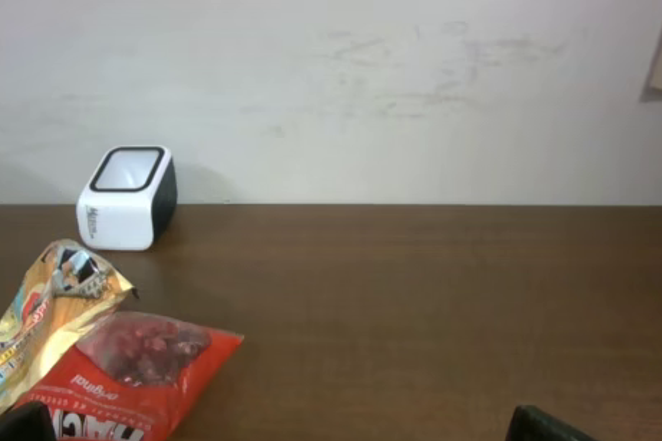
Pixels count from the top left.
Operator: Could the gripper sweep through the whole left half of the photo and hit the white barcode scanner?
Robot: Yes.
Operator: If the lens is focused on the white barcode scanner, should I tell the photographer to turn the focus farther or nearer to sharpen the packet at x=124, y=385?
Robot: Nearer.
